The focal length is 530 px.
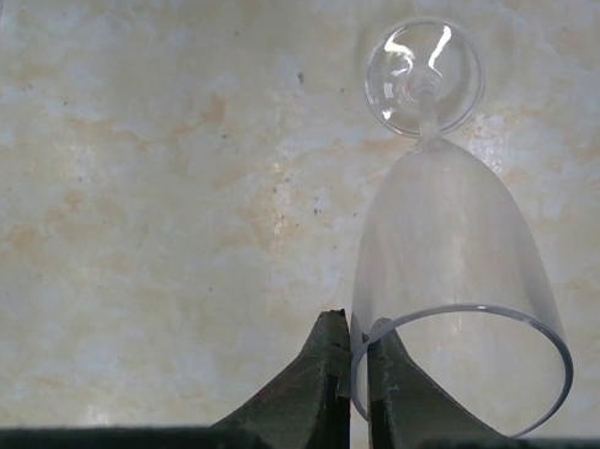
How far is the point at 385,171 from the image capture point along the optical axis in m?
0.334

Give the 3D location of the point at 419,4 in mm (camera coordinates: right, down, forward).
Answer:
(69, -127, 305)

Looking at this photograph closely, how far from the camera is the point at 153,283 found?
0.379 m

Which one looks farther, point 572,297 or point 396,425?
point 572,297

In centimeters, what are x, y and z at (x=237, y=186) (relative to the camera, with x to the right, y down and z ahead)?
(-3.9, -2.4, 35.1)

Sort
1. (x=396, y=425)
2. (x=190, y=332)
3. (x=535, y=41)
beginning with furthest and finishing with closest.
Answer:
1. (x=190, y=332)
2. (x=535, y=41)
3. (x=396, y=425)

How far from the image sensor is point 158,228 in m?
0.366

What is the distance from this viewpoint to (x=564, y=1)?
0.958ft

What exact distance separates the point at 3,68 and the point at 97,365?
0.207m

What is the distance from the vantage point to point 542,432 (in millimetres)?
370

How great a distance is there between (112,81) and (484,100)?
226 mm

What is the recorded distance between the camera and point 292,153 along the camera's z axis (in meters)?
0.340

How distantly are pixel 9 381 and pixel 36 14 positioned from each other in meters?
0.260

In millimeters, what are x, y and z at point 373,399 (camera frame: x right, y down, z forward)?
(12, 29, 87)

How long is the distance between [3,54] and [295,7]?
0.585ft

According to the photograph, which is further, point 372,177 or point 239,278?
point 239,278

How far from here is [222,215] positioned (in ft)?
1.174

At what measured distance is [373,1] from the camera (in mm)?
308

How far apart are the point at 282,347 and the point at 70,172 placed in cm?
18.0

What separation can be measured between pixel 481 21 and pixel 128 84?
0.214 metres

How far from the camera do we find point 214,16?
0.324m

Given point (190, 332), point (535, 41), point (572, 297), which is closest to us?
point (535, 41)

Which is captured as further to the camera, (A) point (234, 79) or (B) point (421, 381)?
(A) point (234, 79)
